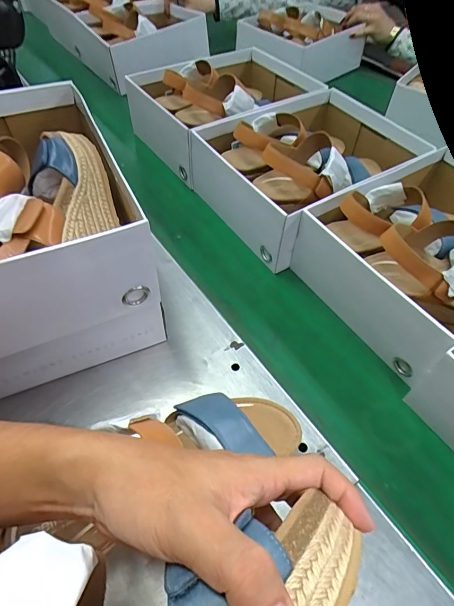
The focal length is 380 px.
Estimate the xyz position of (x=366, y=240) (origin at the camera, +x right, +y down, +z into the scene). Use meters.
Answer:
(0.182, -0.081, 0.498)

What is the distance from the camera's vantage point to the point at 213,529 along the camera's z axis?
0.148 metres

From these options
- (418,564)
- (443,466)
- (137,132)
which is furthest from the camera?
(137,132)

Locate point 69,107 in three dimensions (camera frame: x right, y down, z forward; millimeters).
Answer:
(-186, -230, 451)

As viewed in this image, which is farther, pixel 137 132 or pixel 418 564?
pixel 137 132

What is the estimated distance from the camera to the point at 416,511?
14.74 inches

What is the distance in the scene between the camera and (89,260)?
0.294 m

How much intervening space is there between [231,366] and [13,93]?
1.251 ft

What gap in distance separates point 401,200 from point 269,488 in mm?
439

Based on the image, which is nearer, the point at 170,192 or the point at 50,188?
the point at 50,188

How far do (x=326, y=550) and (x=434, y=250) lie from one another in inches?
18.72

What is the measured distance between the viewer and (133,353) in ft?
1.507

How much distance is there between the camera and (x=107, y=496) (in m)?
0.171

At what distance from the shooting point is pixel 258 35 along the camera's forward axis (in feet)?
2.774

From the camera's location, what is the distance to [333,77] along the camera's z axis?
99.2cm

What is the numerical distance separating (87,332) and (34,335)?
0.047m

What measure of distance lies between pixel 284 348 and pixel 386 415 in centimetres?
13.8

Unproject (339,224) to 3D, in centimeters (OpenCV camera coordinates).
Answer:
(15.0, -10.5, 51.1)

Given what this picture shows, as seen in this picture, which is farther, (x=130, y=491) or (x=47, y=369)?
(x=47, y=369)

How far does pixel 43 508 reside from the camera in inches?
7.70

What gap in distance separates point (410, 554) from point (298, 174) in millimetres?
476

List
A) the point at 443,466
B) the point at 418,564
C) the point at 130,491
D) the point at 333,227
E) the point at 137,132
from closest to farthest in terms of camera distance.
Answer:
the point at 130,491 → the point at 418,564 → the point at 443,466 → the point at 333,227 → the point at 137,132

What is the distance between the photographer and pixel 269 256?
0.547 meters
